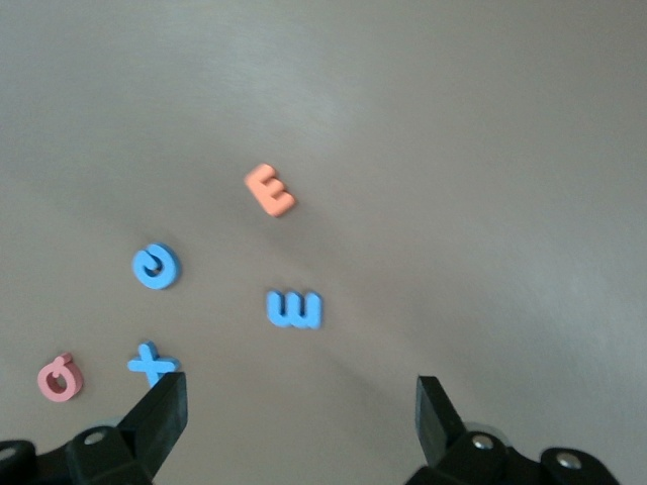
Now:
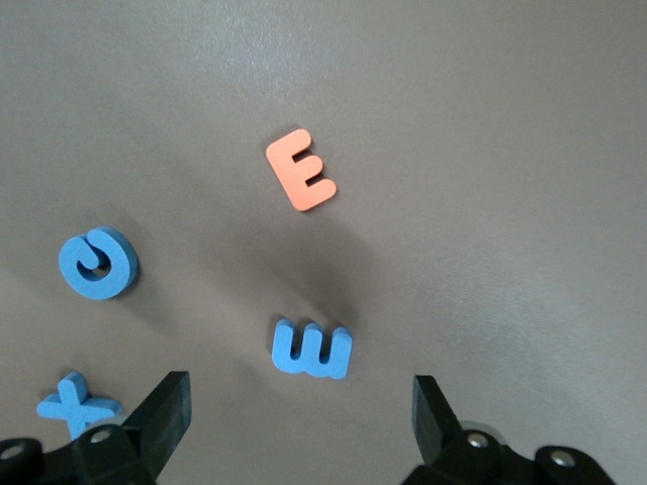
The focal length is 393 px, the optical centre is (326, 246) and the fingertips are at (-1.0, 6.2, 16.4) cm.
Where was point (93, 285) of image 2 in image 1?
[154, 280]
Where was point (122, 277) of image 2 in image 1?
[171, 273]
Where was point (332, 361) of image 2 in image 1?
[309, 316]
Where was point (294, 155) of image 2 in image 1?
[263, 180]
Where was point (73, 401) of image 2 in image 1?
[149, 359]
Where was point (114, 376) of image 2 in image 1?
[172, 341]
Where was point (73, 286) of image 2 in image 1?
[142, 281]
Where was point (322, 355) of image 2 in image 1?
[302, 312]
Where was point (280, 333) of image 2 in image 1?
[271, 300]
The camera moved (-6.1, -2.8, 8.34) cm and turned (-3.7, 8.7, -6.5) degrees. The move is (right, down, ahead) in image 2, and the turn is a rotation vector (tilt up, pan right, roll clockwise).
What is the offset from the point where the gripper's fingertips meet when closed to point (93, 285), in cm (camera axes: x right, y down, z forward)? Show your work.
Same point in image 1: (154, 280)
Lens distortion: small
With the camera's turn undone = (154, 280) rotated by (3.7, -8.7, 6.5) degrees = (76, 231)
Shift in y = 231 - 285 = -54 px
Pixels from centre = 231 - 246 = -15 px
Depth = (focal length · move down - pixels from centre · move ahead) / shift = (393 · (-2.8) - (-15) · 8.34) / (-54) = (-1100.4 - (-125.1)) / (-54) = -975.3 / (-54) = 18.1 cm
Right of the camera = (x - centre x) · depth / focal length = (93 - 326) · 18.1 / 393 = -10.7 cm
Down from the camera = (y - centre y) · depth / focal length = (285 - 246) · 18.1 / 393 = 1.8 cm
Offset = (right, down, depth) - fingertips = (-10.7, 1.8, 18.1) - (-1.0, 6.2, 16.4) = (-9.7, -4.4, 1.7) cm
Between the fingers? no
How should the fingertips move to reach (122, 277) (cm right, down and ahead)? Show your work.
Same point in image 1: (171, 273)
Lens distortion: small
With the camera's turn undone = (171, 273) rotated by (3.7, -8.7, 6.5) degrees = (97, 226)
Shift in y = 226 - 277 = -51 px
Pixels from centre = 226 - 246 = -20 px
Depth = (focal length · move down - pixels from centre · move ahead) / shift = (393 · (-2.8) - (-20) · 8.34) / (-51) = (-1100.4 - (-166.8)) / (-51) = -933.6 / (-51) = 18.3 cm
Right of the camera = (x - centre x) · depth / focal length = (122 - 326) · 18.3 / 393 = -9.5 cm
Down from the camera = (y - centre y) · depth / focal length = (277 - 246) · 18.3 / 393 = 1.4 cm
Offset = (right, down, depth) - fingertips = (-9.5, 1.4, 18.3) - (-1.0, 6.2, 16.4) = (-8.5, -4.8, 1.9) cm
Between the fingers? no
